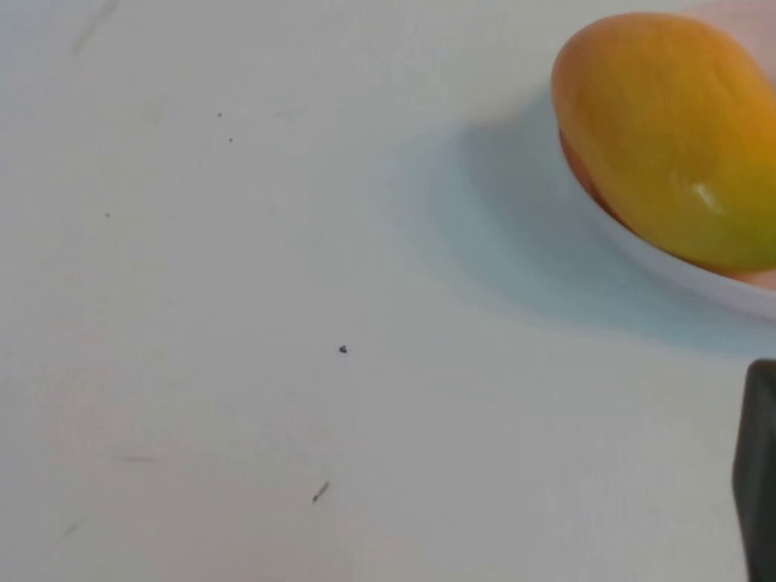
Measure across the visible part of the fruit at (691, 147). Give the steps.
Actual size ~ 6.2 cm
Opposite edges: (612, 210), (771, 86)
Size in pixels = sqrt((771 - 612)**2 + (210 - 86)**2) = 202 px
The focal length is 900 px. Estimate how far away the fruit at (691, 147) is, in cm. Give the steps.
Depth = focal length * actual size / size in pixels = 900 * 6.2 / 202 = 27.6 cm
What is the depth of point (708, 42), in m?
0.29
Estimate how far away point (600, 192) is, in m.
0.30
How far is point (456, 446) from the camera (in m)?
0.26
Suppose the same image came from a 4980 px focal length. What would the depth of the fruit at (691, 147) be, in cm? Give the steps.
Depth = focal length * actual size / size in pixels = 4980 * 6.2 / 202 = 152.9 cm
